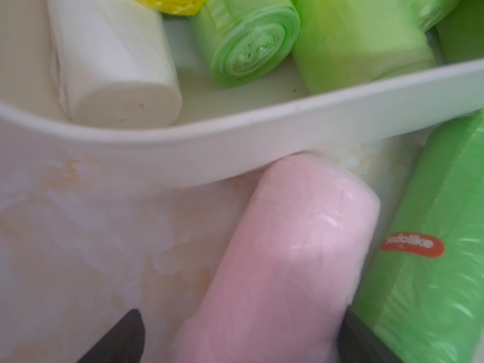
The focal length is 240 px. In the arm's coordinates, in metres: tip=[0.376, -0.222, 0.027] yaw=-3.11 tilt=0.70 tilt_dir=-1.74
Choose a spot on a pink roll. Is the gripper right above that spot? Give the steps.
Pink roll: at (273, 270)
Going straight down, the gripper lands at: (239, 322)
Offset right in the image: about 0.008 m
Offset up in the image: about 0.021 m
Image right, in the arm's axes = (cos(yaw), sin(yaw)) = (cos(-3.11), sin(-3.11)) = (-1.000, -0.032)
Image up, in the arm's axes = (-sin(yaw), cos(yaw)) = (0.032, -1.000)
Move = offset right * image right + offset up * image up = 0.008 * (-1.000, -0.032) + 0.021 * (0.032, -1.000) = (-0.007, -0.021) m
New position = tip + move = (0.376, -0.222) + (-0.007, -0.021) = (0.369, -0.243) m
Distance to move = sqrt((-0.007)^2 + (-0.021)^2) = 0.022 m
Lined up (within 0.02 m)? 0.022 >= 0.02, so no
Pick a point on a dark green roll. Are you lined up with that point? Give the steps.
Dark green roll: at (450, 270)
Going straight down, the gripper lands at: (239, 322)
Offset right in the image: about 0.079 m
Offset up in the image: about 0.019 m
Image right, in the arm's axes = (cos(yaw), sin(yaw)) = (cos(-3.11), sin(-3.11)) = (-1.000, -0.032)
Image up, in the arm's axes = (-sin(yaw), cos(yaw)) = (0.032, -1.000)
Move = offset right * image right + offset up * image up = 0.079 * (-1.000, -0.032) + 0.019 * (0.032, -1.000) = (-0.078, -0.022) m
New position = tip + move = (0.376, -0.222) + (-0.078, -0.022) = (0.298, -0.244) m
Distance to move = sqrt((-0.078)^2 + (-0.022)^2) = 0.081 m
Lined up (within 0.02 m)? 0.081 >= 0.02, so no
